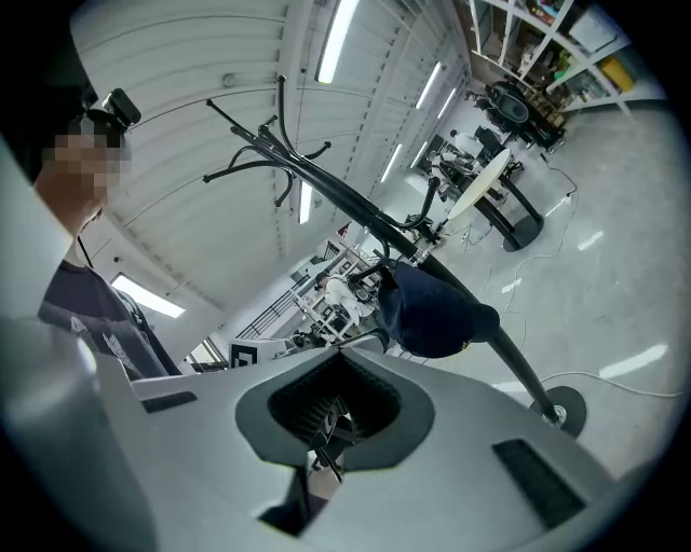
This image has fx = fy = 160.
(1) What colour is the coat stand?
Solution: The coat stand is black.
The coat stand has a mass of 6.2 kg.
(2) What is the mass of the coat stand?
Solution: 6.2 kg
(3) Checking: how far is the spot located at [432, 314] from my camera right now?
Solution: 23 cm
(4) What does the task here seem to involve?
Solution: Handling a hat at a coat stand
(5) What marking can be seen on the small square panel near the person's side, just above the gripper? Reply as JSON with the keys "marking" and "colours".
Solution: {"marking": "blocky square pattern", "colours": ["black", "white"]}
